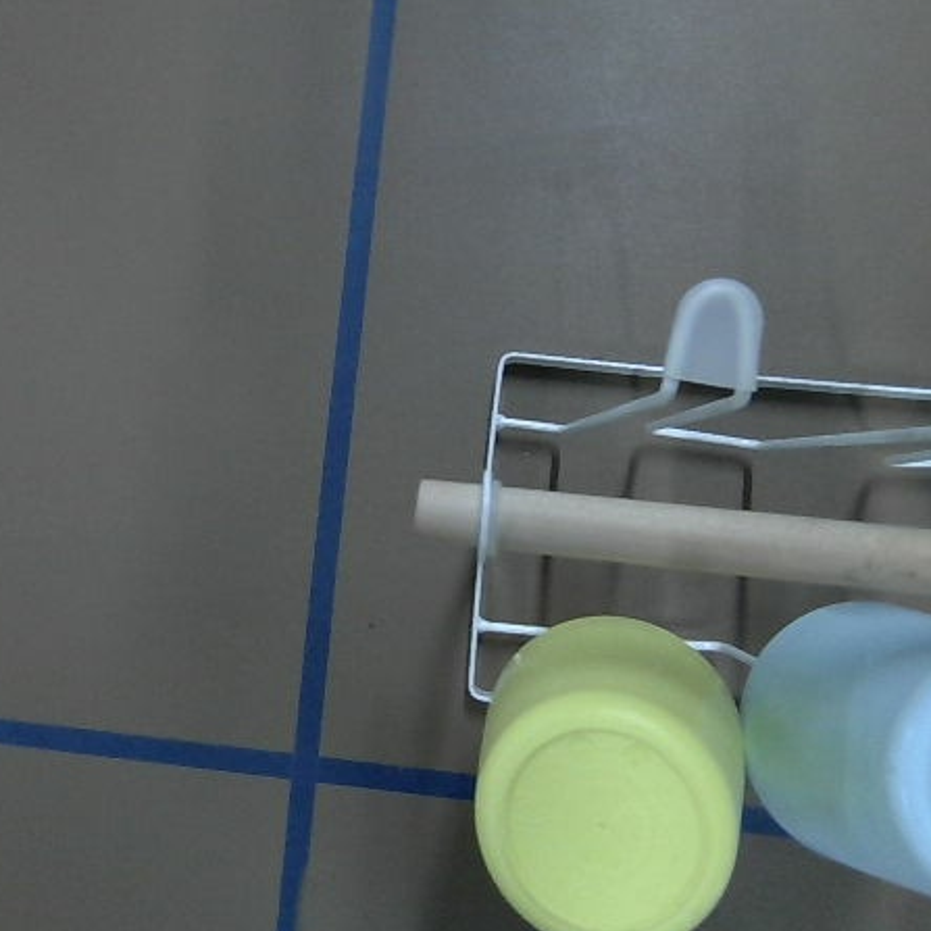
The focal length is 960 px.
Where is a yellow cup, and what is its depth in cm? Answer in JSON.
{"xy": [613, 752], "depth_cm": 21.2}
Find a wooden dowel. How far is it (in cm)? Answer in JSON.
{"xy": [659, 534], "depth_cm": 20.1}
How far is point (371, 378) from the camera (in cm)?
38.7
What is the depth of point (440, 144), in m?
0.393
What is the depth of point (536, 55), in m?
0.392
